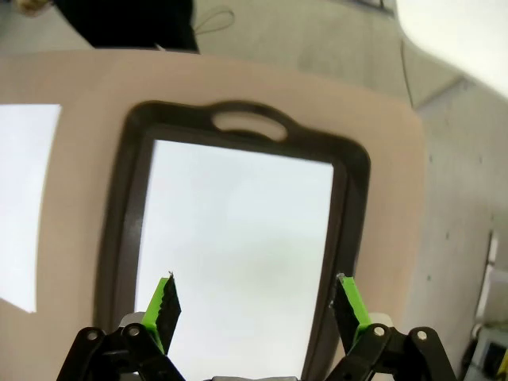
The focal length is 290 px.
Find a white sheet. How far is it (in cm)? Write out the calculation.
Position in the image: (235, 222)
Edges: (139, 255), (318, 279)
Size in the image = sqrt((318 - 139)**2 + (279 - 255)**2) = 181 px
Real size ~ 20.7 cm
Depth = focal length * real size / size in the image = 290 * 20.7 / 181 = 33.2 cm
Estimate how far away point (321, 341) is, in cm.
30.2
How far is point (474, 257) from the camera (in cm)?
121.7
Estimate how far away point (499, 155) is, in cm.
128.4
